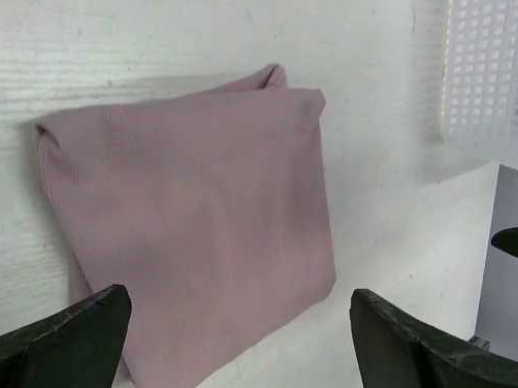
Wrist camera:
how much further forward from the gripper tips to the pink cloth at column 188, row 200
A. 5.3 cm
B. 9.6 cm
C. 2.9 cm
B
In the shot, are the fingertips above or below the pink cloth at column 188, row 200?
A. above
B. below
B
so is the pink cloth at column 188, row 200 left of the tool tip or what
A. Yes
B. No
A
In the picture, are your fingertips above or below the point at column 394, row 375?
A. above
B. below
A
